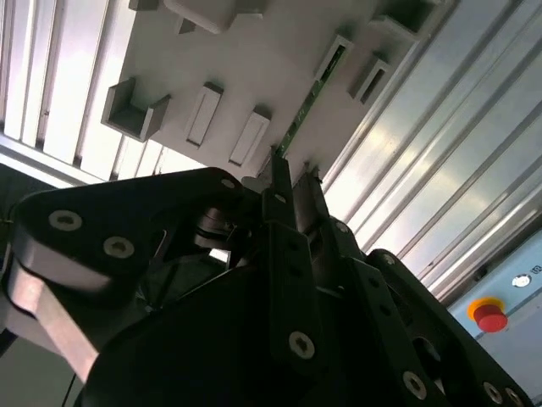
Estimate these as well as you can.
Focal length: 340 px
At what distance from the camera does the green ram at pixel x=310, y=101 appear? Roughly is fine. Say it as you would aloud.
twenty-nine centimetres
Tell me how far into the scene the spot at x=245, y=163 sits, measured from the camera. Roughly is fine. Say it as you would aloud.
thirty-two centimetres
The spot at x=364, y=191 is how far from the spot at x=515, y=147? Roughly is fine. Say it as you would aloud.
fourteen centimetres
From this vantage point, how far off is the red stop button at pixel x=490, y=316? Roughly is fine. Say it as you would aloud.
thirty-four centimetres
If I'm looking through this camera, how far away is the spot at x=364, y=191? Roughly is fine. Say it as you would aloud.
thirty-four centimetres
